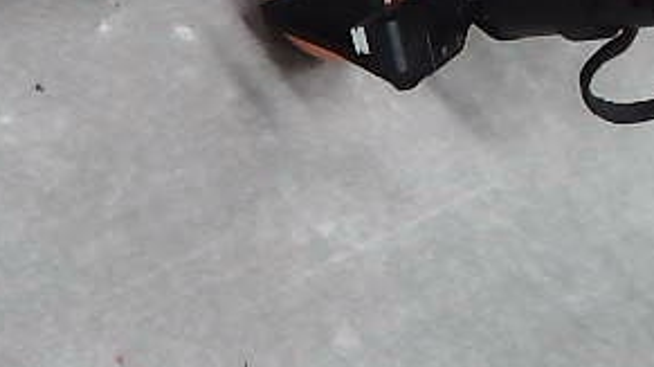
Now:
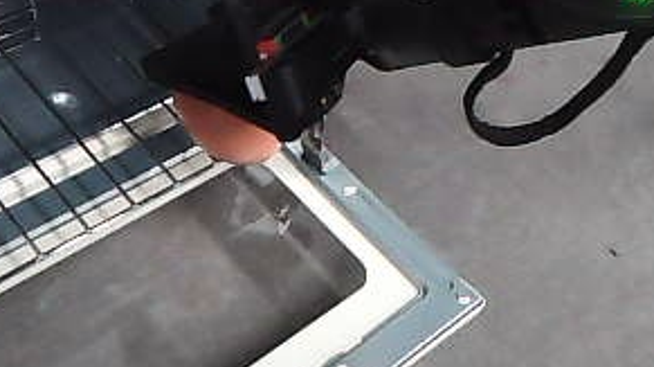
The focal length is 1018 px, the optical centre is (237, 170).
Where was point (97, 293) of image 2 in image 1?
[165, 30]
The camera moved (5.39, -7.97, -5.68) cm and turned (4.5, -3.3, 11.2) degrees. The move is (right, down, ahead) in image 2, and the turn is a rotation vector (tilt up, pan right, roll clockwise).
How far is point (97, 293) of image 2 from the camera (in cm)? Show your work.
In image 1: (165, 30)
Lens distortion: small
Without the rotation = (165, 30) rotated by (-4.5, 3.3, -11.2) degrees = (206, 121)
Disparity in y = 121 - 293 = -172 px
Pixels from centre = 121 - 170 = -49 px
Depth = (focal length * move down - pixels from centre * move ahead) / disparity = (1018 * (-7.97) - (-49) * (-5.68)) / (-172) = (-8113.46 - 278.32) / (-172) = -8391.78 / (-172) = 48.8 cm
